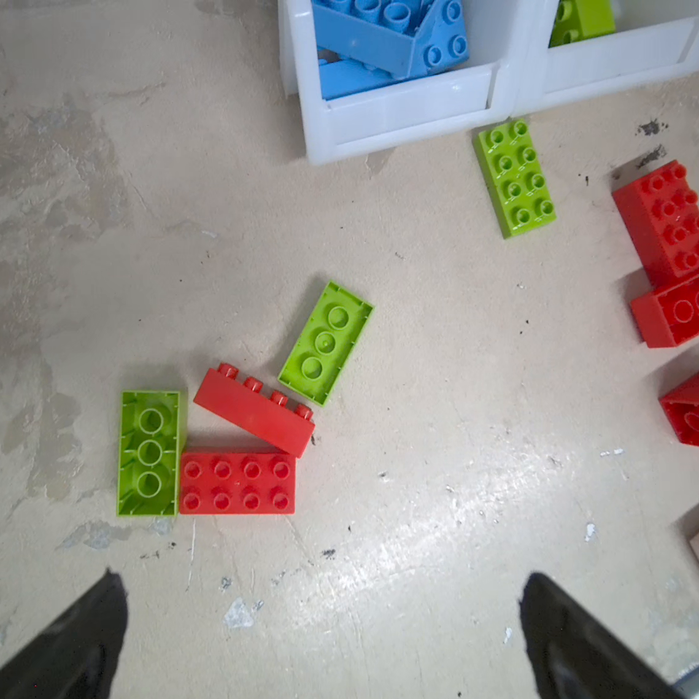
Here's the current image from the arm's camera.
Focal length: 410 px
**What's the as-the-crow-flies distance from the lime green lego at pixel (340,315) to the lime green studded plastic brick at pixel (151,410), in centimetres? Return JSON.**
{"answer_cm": 11.8}

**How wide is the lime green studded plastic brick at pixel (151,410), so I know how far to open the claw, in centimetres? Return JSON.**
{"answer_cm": 3.2}

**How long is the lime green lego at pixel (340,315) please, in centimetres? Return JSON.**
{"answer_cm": 6.4}

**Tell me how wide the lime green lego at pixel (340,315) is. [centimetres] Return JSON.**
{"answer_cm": 3.1}

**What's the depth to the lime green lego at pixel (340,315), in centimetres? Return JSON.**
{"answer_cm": 24.8}

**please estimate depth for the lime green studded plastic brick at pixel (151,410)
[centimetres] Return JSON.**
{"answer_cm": 22.9}

